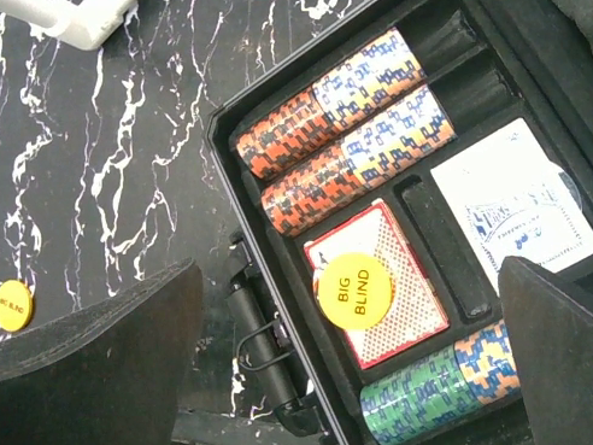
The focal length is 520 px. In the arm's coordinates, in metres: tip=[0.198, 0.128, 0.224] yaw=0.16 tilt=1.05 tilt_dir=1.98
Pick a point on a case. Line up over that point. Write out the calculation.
Case: pixel (516, 70)
Where the gripper would land: (472, 264)
Gap right in the picture ≈ 0.033 m
Gap up in the picture ≈ 0.112 m
Picture right, in the arm's axes = (cos(yaw), sin(yaw)) = (cos(0.16), sin(0.16)) = (0.987, 0.159)
Picture up, in the arm's axes = (-sin(yaw), cos(yaw)) = (-0.159, 0.987)
Move = gap right × picture right + gap up × picture up = 0.033 × (0.987, 0.159) + 0.112 × (-0.159, 0.987) = (0.015, 0.116) m
Target = tip + move = (0.198, 0.128) + (0.015, 0.116) = (0.213, 0.244) m
Distance to move = √(0.015² + 0.116²) = 0.117 m
Lined up before moving (within 0.02 m)? 0.117 ≥ 0.02, so no
